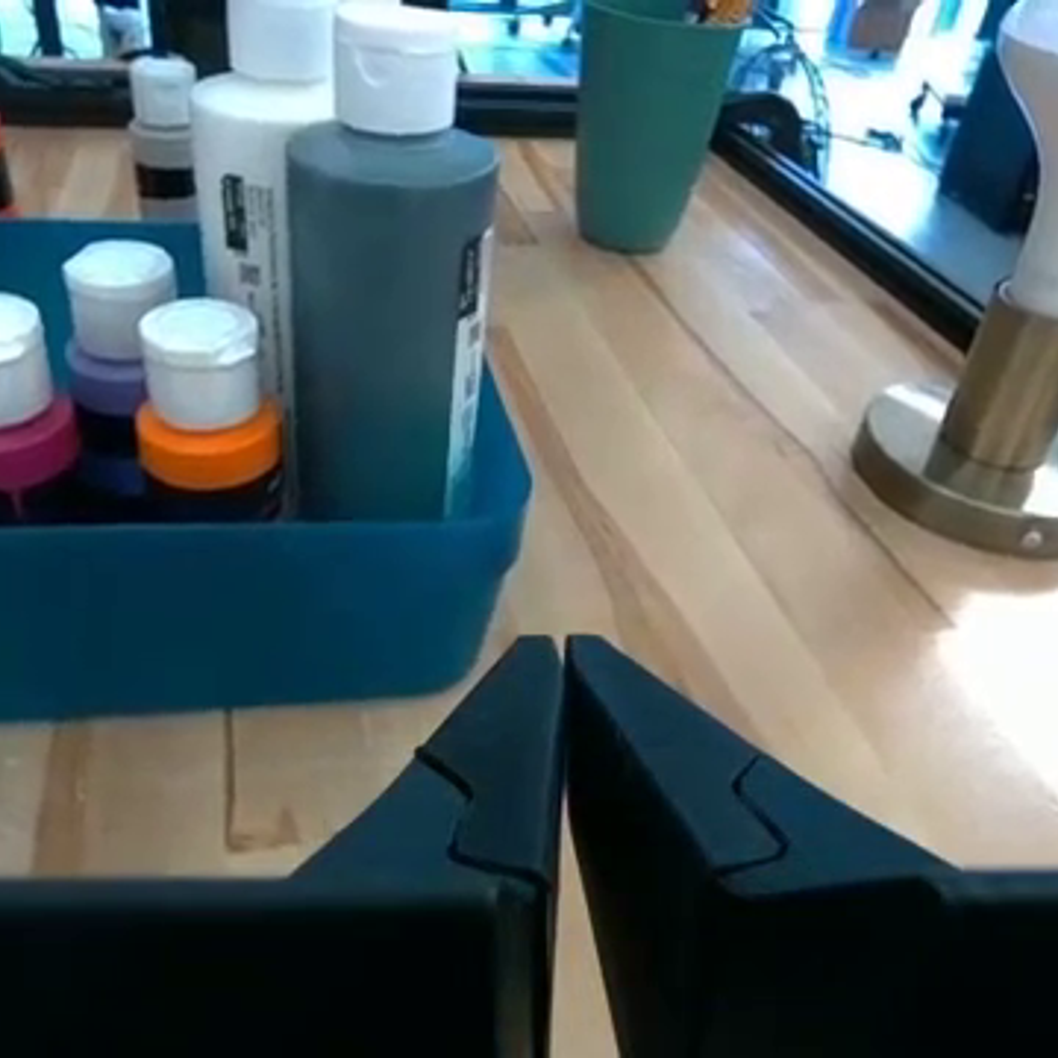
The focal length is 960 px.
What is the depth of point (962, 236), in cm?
336.1
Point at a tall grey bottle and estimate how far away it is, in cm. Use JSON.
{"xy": [392, 177], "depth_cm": 20.3}
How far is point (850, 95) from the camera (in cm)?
447.1
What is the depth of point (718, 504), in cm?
35.8
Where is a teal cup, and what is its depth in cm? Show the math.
Position in the image: (653, 57)
Edges: (577, 122), (709, 129)
Apparent size = √((709 − 577)² + (129 − 122)²) = 132 px
Actual size ≈ 7.0 cm
Distance = focal length × actual size / apparent size = 960 × 7.0 / 132 = 50.9 cm
